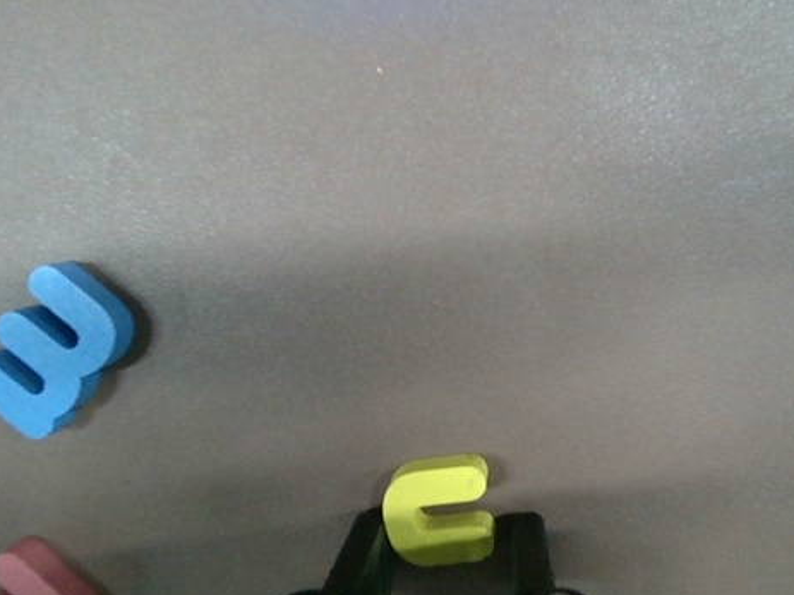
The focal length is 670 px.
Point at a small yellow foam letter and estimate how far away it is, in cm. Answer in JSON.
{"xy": [427, 540], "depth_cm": 14.7}
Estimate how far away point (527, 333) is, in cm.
14.8
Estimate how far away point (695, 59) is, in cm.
13.7
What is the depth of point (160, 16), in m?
0.14
